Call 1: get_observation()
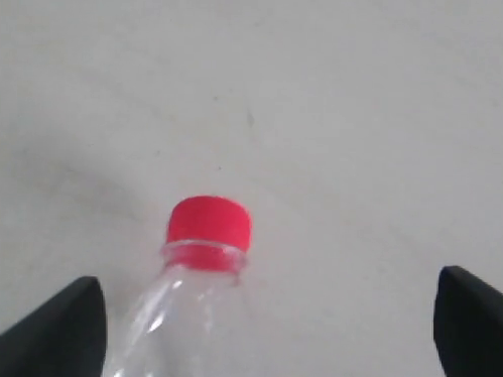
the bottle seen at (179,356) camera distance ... 0.205 m
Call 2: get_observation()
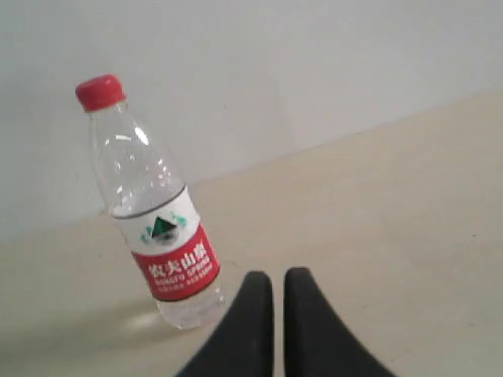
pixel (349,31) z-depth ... 0.662 m
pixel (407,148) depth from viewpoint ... 0.653 m
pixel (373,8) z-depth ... 0.652 m
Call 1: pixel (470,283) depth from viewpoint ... 0.106 m
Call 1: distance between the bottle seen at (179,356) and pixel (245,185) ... 0.086 m
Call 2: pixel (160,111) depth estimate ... 0.682 m
